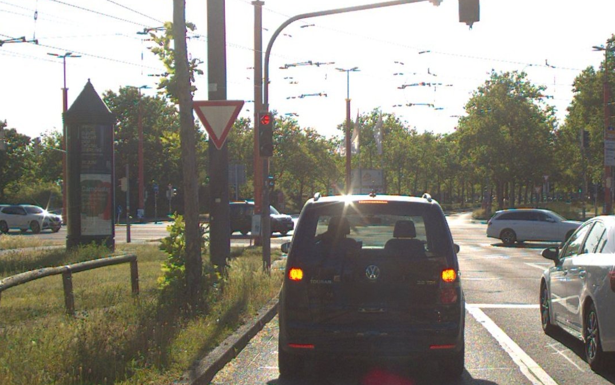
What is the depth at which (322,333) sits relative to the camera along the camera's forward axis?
7931mm

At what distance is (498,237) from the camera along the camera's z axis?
1576 inches

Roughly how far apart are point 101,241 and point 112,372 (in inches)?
920

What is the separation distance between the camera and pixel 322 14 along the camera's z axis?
17.8m

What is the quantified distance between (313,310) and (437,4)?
10123 millimetres

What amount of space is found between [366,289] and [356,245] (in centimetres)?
177

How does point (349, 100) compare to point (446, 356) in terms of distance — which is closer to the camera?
point (446, 356)

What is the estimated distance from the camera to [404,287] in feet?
26.3

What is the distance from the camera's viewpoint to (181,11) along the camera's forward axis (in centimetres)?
1245

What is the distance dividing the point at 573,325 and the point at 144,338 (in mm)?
4664

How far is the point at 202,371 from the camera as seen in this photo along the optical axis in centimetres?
797

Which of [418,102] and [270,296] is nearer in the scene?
[270,296]

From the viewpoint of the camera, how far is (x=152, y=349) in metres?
8.48

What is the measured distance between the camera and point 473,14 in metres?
16.7

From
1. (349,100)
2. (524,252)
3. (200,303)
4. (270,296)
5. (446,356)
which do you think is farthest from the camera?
(349,100)

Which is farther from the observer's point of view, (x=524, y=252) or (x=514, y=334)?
(x=524, y=252)

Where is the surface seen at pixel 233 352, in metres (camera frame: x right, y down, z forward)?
(-0.74, 1.52, 9.29)

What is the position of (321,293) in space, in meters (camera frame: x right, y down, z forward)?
(0.13, 0.83, 7.98)

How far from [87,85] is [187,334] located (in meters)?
22.7

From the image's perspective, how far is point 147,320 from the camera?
34.4ft

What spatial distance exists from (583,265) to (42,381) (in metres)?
5.44

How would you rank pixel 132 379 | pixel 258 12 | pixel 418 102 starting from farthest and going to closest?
pixel 258 12 > pixel 418 102 > pixel 132 379

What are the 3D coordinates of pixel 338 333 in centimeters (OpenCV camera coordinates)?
(26, 115, 789)
